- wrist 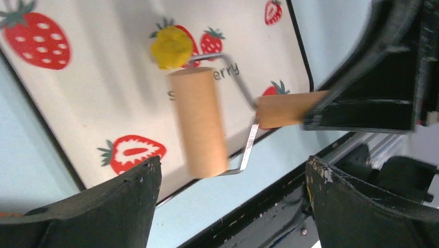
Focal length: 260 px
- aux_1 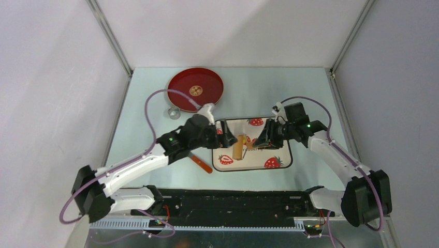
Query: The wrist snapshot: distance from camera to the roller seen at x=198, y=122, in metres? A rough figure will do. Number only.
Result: 0.22
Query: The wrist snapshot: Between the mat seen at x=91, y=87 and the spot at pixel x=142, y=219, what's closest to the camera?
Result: spot at pixel x=142, y=219
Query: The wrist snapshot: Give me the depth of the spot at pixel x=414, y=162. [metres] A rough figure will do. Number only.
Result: 0.38
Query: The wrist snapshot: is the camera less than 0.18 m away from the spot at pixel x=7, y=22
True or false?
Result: False.
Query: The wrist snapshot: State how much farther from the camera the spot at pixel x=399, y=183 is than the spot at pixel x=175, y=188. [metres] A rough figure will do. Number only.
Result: 0.05
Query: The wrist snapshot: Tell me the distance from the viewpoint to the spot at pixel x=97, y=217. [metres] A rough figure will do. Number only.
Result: 0.08
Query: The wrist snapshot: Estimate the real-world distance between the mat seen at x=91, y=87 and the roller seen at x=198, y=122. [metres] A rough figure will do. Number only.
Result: 0.12
